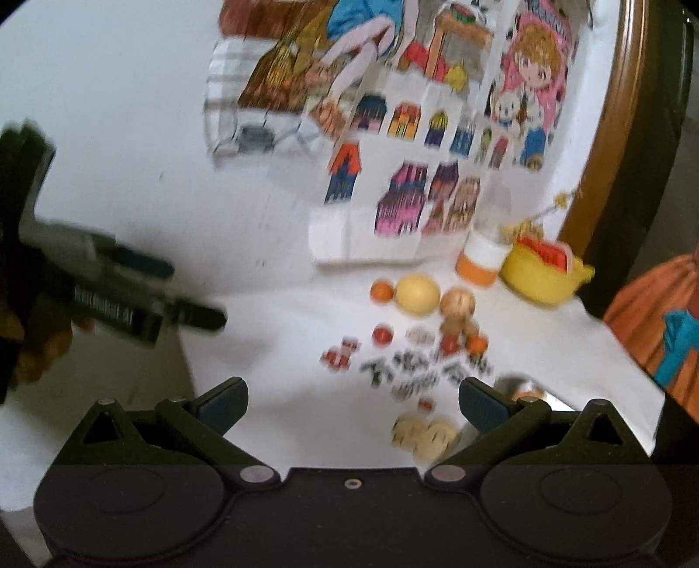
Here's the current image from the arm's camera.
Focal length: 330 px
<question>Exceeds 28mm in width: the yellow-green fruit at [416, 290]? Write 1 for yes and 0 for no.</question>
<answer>1</answer>
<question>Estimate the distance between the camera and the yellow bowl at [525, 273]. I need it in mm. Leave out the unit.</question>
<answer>550</answer>
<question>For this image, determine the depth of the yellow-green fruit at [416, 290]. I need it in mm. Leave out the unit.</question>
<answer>434</answer>
